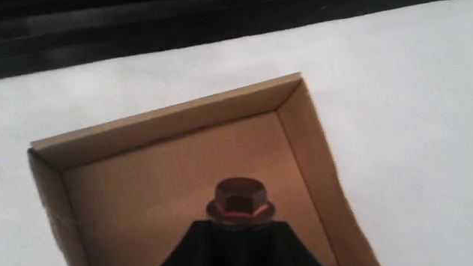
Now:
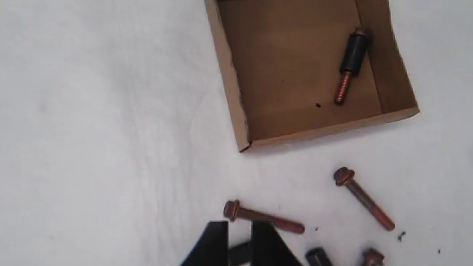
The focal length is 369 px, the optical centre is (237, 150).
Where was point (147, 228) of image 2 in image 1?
out of view
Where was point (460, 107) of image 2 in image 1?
[444, 264]
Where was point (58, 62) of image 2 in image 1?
out of view
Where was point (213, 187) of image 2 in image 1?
out of view
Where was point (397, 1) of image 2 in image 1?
[342, 128]
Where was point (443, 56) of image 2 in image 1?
[411, 196]
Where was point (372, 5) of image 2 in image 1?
[310, 156]
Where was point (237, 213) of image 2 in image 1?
out of view
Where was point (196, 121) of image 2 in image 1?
out of view
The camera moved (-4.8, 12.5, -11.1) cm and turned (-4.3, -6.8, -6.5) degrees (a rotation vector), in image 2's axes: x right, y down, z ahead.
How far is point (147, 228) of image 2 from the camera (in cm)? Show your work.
In image 1: out of view, so can't triangulate
Depth by eye ≈ 30.8 cm
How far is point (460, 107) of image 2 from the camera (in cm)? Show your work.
In image 1: (444, 264)
Lens distortion: small
Corrected for the turn = (444, 264) rotated by (4.3, 6.8, 6.5) degrees = (486, 268)
Disparity in y = 268 − 107 = 161 px
Pixels from centre = 268 − 150 = 118 px
Depth = (focal length × move down − pixels from centre × move ahead) / disparity = (369 × 12.5 − 118 × (-11.1)) / 161 = (4612.5 − (-1309.8)) / 161 = 5922.3 / 161 = 36.8 cm
